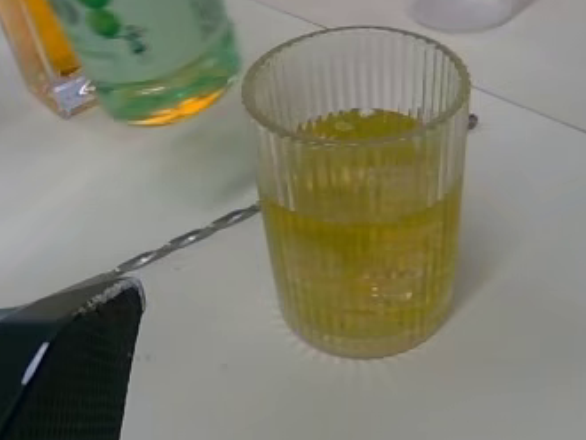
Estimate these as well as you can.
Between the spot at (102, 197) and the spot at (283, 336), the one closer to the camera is the spot at (283, 336).
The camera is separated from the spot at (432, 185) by 0.210 m.
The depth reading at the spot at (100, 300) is 0.084 m.
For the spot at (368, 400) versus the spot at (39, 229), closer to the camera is the spot at (368, 400).
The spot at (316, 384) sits 0.246 m from the camera.
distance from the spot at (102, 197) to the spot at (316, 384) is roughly 0.150 m
